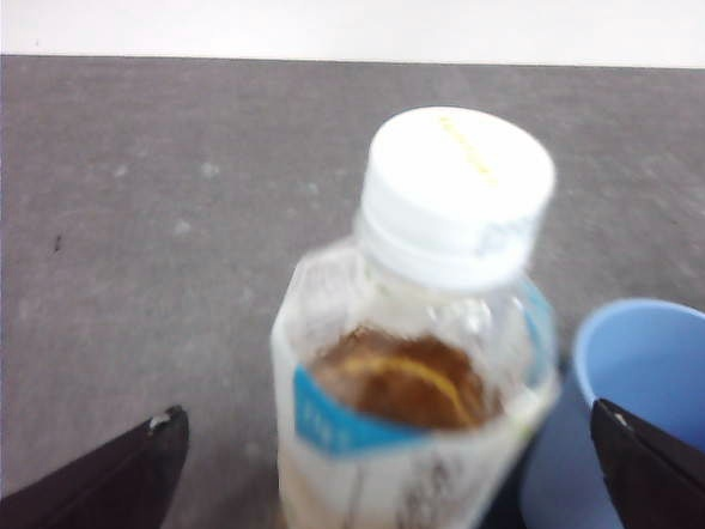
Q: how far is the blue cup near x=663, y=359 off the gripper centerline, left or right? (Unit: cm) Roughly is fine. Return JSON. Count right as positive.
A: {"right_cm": 11}
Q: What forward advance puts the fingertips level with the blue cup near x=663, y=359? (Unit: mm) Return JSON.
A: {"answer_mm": 97}
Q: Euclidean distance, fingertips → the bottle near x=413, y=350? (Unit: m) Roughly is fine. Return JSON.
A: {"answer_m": 0.03}
